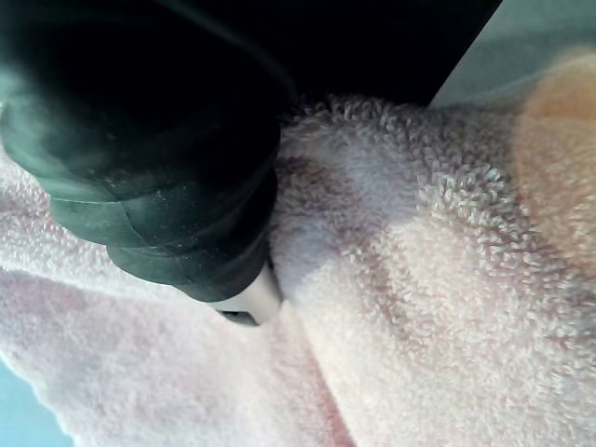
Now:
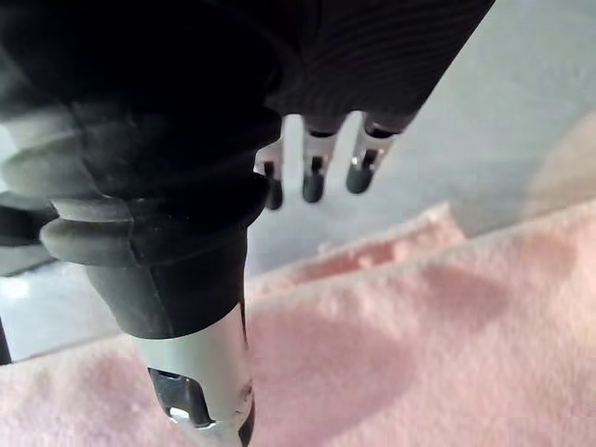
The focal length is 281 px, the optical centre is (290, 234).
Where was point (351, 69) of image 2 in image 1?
on the gripper
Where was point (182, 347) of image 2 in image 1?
moved
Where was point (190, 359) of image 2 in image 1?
moved
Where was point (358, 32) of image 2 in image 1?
on the gripper
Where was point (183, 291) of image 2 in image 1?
on the gripper
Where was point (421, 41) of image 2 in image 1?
on the gripper
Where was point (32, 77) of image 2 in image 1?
on the gripper
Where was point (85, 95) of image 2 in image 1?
on the gripper
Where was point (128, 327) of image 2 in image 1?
on the gripper
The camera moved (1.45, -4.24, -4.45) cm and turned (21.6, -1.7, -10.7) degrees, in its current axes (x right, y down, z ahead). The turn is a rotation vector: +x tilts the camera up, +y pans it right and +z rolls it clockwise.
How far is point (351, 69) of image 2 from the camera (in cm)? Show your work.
In image 1: it moves with the camera, so can't triangulate
Estimated depth ≈ 8.0 cm
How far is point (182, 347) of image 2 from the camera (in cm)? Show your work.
In image 1: it moved, so can't triangulate
Estimated depth ≈ 6.8 cm
